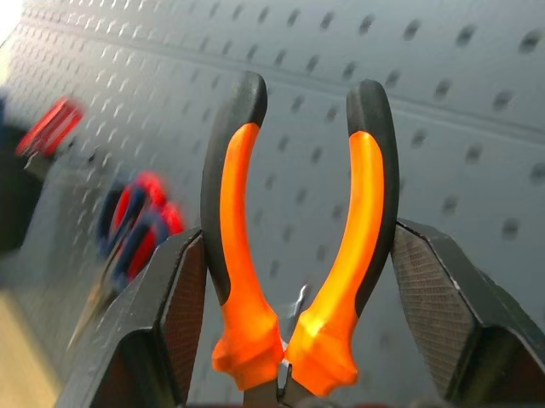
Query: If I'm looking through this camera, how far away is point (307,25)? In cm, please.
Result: About 21.3 centimetres
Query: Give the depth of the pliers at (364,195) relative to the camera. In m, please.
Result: About 0.088 metres
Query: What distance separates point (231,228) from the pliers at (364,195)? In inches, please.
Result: About 1.4 inches
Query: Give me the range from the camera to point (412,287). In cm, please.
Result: About 8.3 centimetres
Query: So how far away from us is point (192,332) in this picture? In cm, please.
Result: About 7.8 centimetres
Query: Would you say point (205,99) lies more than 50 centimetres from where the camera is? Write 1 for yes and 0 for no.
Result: 0
